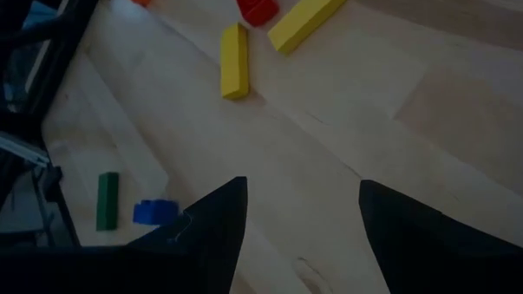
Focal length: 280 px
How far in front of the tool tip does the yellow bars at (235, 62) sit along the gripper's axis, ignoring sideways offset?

18.5 centimeters

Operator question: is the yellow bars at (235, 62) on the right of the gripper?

nope

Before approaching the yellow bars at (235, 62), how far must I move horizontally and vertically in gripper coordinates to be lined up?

left 5.5 centimeters; up 3.0 centimeters

